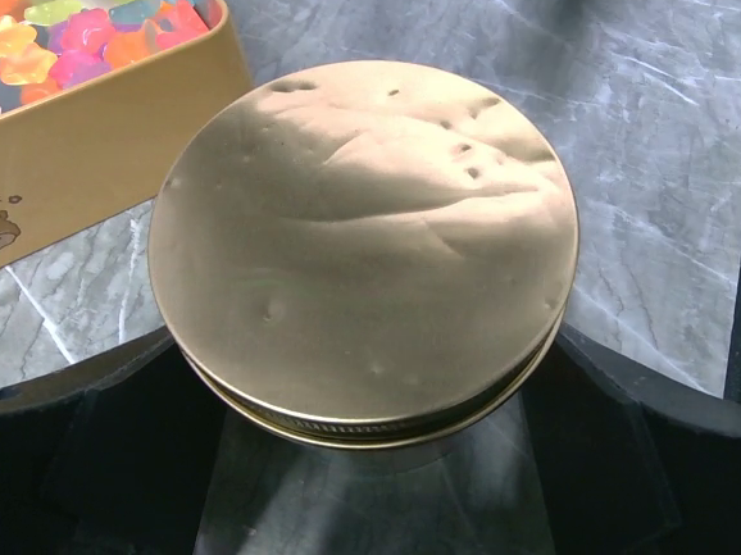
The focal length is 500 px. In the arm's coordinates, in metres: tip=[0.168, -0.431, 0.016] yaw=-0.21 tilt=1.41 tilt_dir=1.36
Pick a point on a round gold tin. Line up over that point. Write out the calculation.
Round gold tin: at (363, 250)
Spot straight below the gripper: (379, 310)
Error right in the picture ≈ 0.000 m
Error up in the picture ≈ -0.015 m (as if seen from straight overhead; perspective puts the point's pixel above the landing spot)
Picture right, in the arm's axes = (cos(yaw), sin(yaw)) = (cos(-0.21), sin(-0.21)) = (0.978, -0.208)
Picture up, in the arm's axes = (-sin(yaw), cos(yaw)) = (0.208, 0.978)
Move = error right · picture right + error up · picture up = 0.000 · (0.978, -0.208) + (-0.015) · (0.208, 0.978) = (-0.003, -0.015) m
Target = tip + move = (0.168, -0.431) + (-0.003, -0.015) = (0.165, -0.446) m
Length of the move = √((-0.003)² + (-0.015)²) = 0.015 m
Already lined up (within 0.02 m)? 0.015 < 0.02, so yes
